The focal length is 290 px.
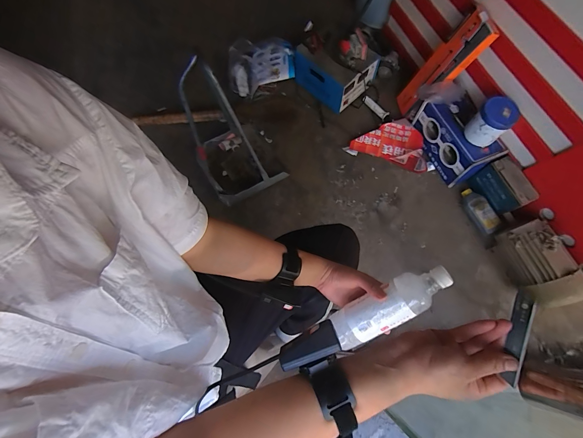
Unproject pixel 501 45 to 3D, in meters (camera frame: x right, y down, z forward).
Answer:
(0.698, -0.575, 0.955)

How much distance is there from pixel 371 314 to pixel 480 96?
1.024 meters

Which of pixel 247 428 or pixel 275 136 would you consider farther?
pixel 275 136

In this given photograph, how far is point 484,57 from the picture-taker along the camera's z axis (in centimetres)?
101.4

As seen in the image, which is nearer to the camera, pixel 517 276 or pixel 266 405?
pixel 266 405

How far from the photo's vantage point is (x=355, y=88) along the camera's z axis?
1.263 metres

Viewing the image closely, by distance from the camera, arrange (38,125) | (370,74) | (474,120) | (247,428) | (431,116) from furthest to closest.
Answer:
(370,74)
(431,116)
(474,120)
(247,428)
(38,125)

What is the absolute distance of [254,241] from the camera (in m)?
0.462

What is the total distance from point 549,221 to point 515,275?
0.744ft

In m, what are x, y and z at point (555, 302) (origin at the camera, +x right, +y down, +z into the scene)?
(0.870, 0.275, 0.949)

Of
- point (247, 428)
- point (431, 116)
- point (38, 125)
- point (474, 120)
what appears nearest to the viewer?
point (38, 125)

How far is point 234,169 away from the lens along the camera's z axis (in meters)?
1.224

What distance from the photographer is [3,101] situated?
0.190 metres

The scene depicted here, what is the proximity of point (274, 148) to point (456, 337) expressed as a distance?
1.067 meters

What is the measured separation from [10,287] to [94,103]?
167 mm

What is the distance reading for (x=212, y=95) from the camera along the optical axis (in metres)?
1.364

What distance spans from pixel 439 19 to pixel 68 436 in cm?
155.1

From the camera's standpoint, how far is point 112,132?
10.14 inches

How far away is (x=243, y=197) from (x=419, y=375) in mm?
986

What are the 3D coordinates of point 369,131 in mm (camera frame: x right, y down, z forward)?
(350, -390, 1282)

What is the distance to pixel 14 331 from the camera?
156 mm

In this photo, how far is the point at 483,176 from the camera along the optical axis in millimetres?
1109

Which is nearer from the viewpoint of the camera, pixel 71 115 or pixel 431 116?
pixel 71 115
